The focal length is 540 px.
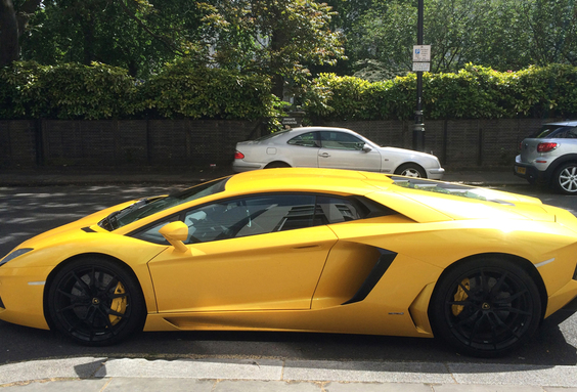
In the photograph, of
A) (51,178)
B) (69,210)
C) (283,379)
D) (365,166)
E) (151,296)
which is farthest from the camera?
(51,178)

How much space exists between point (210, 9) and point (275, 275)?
14.3 metres

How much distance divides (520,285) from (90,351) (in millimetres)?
3032

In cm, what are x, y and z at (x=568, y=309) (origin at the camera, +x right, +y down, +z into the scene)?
(197, 80, 376)

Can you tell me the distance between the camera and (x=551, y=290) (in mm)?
3662

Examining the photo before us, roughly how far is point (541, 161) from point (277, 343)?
365 inches

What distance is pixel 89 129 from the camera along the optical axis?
1623 centimetres

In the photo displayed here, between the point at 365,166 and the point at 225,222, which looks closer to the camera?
the point at 225,222

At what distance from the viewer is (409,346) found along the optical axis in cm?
395

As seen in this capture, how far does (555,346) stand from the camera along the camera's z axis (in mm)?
3914

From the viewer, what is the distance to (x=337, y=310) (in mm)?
3707

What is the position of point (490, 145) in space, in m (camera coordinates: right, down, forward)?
(5.94, -1.47, 15.82)

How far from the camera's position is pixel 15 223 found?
328 inches

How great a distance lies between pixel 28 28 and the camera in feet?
66.8

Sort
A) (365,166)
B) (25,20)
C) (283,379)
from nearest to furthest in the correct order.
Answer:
(283,379) → (365,166) → (25,20)

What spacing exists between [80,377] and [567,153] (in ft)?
35.2

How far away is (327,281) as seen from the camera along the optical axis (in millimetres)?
3735

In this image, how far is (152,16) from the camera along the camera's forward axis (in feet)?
58.2

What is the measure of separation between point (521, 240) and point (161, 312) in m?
2.55

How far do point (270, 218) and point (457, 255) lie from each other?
4.37 ft

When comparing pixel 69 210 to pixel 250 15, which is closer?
pixel 69 210

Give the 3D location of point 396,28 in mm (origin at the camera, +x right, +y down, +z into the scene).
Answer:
(5132, -7975, 25648)

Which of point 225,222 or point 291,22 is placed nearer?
point 225,222
